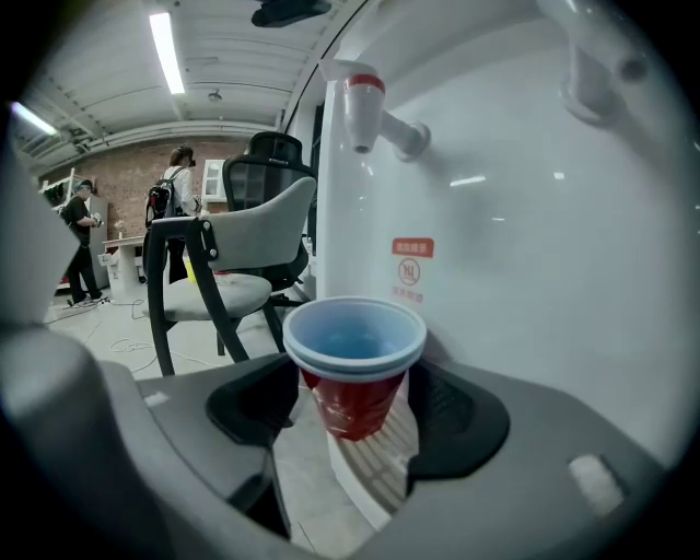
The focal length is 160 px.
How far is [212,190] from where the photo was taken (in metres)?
1.965

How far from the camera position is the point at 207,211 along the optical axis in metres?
2.089

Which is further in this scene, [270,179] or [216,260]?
[270,179]

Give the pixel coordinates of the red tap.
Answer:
[366, 103]

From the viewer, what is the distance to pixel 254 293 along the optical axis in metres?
0.438

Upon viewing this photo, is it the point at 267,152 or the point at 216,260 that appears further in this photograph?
the point at 267,152

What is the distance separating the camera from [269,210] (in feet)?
1.117

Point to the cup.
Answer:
(353, 356)

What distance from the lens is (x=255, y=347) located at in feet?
3.005

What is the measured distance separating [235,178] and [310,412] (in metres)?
1.041

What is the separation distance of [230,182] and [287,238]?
0.575 meters

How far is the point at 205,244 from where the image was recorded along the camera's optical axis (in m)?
0.249

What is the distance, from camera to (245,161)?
24.04 inches

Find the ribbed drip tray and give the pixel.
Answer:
(376, 469)

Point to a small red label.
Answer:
(411,271)

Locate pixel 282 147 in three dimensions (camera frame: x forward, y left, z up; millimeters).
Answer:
(683, 365, 672)

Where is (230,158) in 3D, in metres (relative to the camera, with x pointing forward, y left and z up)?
(0.569, 0.583, 0.564)

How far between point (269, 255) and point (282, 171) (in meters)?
0.628

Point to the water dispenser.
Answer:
(526, 253)

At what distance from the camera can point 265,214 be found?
0.332 metres

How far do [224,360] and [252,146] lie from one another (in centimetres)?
113.0
